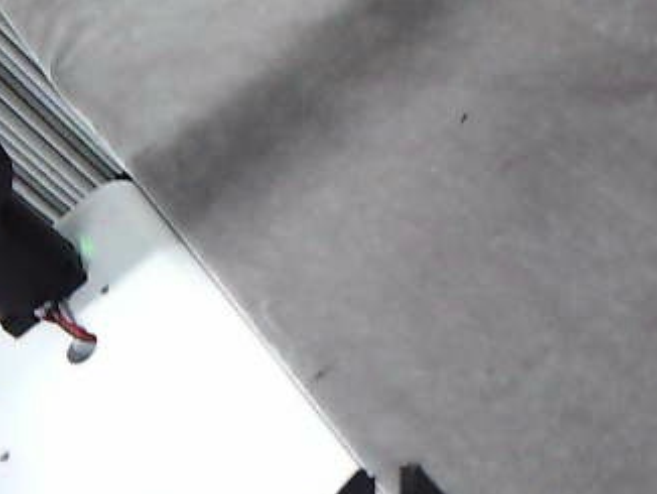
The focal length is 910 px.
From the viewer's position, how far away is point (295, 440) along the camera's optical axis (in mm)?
423

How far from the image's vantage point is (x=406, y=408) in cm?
40.6

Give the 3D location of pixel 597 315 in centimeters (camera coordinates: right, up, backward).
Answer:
(11.7, -3.0, -38.8)

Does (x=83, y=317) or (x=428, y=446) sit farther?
(x=83, y=317)

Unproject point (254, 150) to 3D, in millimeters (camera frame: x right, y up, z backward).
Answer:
(-43, 57, -539)

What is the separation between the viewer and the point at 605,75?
45.4 centimetres

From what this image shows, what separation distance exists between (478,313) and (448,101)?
134 millimetres

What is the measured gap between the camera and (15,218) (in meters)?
0.49

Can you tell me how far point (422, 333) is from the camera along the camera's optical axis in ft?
1.39

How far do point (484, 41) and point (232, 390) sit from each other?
0.768ft

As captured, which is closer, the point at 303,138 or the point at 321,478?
the point at 321,478

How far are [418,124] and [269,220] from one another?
0.320ft

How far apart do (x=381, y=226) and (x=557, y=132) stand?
0.10m

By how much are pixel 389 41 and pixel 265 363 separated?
0.21 metres

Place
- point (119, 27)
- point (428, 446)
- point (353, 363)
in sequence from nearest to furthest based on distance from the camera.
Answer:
point (428, 446)
point (353, 363)
point (119, 27)

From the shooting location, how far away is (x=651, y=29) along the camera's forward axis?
0.46m

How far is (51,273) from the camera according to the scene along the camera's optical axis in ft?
1.70

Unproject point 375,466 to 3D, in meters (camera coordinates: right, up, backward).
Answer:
(0.021, -0.097, -0.397)

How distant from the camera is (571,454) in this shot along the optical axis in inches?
14.20

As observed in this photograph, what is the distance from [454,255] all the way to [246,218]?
131 mm

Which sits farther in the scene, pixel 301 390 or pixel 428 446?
pixel 301 390

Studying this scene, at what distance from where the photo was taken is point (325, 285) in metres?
0.46

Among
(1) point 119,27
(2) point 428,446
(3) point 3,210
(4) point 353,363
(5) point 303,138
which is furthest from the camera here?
(1) point 119,27
